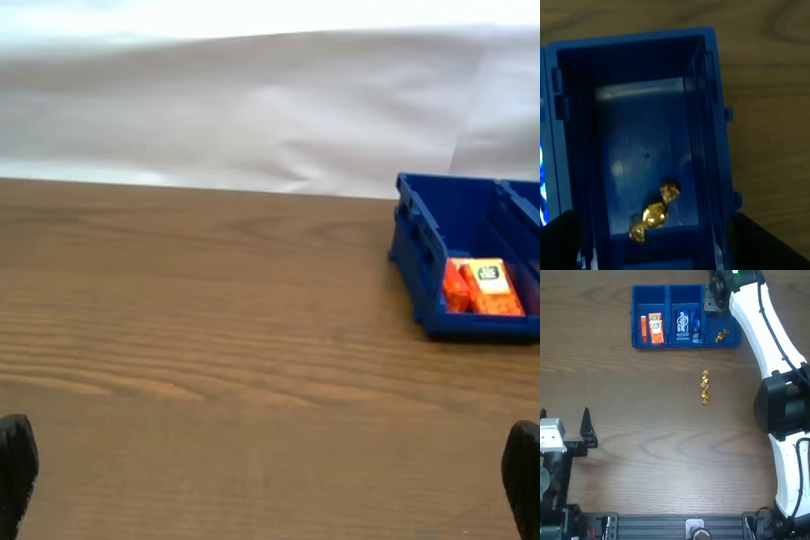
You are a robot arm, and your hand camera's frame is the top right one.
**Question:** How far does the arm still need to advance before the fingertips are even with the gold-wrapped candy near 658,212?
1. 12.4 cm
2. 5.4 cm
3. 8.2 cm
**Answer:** 3. 8.2 cm

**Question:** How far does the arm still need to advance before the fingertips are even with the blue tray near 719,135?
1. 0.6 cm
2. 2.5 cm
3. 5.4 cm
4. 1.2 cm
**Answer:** 3. 5.4 cm

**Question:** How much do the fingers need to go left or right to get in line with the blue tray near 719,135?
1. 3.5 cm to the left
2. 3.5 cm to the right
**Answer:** 2. 3.5 cm to the right

